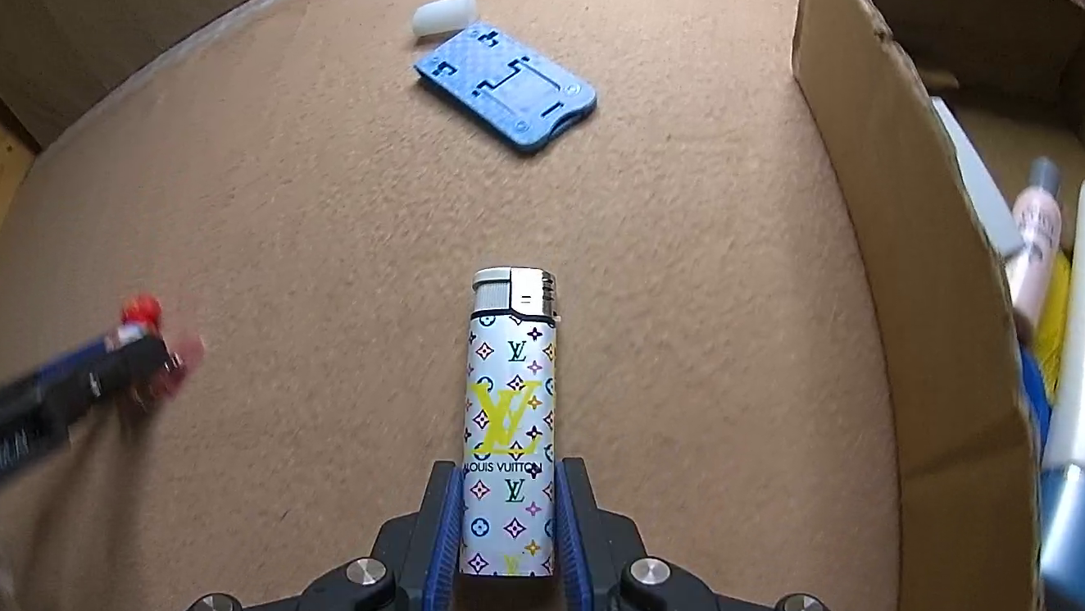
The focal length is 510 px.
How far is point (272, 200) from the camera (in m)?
0.198
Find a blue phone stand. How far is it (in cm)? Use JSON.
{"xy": [505, 88], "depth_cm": 17.4}
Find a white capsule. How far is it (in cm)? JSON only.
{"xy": [445, 16], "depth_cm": 19.7}
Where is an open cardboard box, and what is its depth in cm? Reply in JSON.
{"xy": [882, 220], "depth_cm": 10.4}
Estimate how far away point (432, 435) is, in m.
0.143
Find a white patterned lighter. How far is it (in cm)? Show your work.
Pixel: (510, 425)
Edge pixels: (507, 577), (511, 268)
Size in the image = sqrt((511 - 507)^2 + (577 - 268)^2) = 309 px
True size ≈ 7.9 cm
Distance = focal length * true size / size in the image = 510 * 7.9 / 309 = 13.0 cm
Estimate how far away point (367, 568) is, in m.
0.078
